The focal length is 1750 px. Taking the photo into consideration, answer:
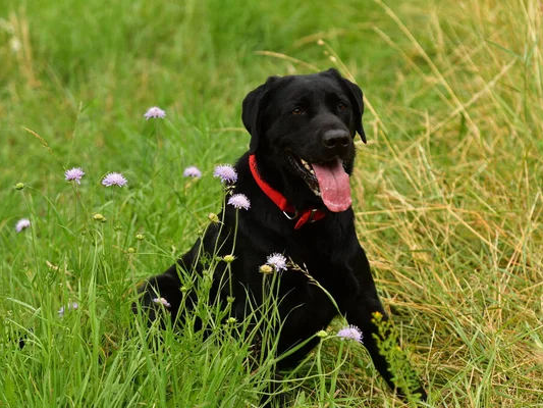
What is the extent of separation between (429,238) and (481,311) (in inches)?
45.2

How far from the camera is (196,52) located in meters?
13.0

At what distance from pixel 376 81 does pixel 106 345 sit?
6.70 metres

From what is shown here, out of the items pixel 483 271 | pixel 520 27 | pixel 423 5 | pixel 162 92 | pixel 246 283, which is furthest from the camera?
pixel 423 5

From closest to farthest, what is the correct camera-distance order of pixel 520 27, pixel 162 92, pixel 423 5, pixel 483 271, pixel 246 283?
pixel 246 283
pixel 483 271
pixel 520 27
pixel 162 92
pixel 423 5

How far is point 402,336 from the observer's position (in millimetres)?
7061

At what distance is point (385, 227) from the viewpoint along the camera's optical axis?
803 centimetres

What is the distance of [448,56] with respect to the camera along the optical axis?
39.4 ft

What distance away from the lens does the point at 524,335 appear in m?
5.96

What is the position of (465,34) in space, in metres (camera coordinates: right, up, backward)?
(1.42, 1.24, -12.82)

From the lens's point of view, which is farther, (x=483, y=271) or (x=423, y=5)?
(x=423, y=5)

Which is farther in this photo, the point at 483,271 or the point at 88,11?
the point at 88,11

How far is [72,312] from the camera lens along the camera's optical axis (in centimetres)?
523

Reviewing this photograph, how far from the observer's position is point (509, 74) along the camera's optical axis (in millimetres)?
9834

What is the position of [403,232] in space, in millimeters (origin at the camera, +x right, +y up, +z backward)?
(608, -129, -8034)

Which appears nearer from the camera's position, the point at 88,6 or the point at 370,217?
the point at 370,217

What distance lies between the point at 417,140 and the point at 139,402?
16.2ft

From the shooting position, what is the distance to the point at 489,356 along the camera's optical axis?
600 cm

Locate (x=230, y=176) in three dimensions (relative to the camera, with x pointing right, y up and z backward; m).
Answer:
(-0.13, 0.08, -5.47)

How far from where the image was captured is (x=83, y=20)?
13.1m

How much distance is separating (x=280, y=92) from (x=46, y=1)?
7.74 meters

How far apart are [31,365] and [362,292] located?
131 centimetres

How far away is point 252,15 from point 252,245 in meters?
7.96
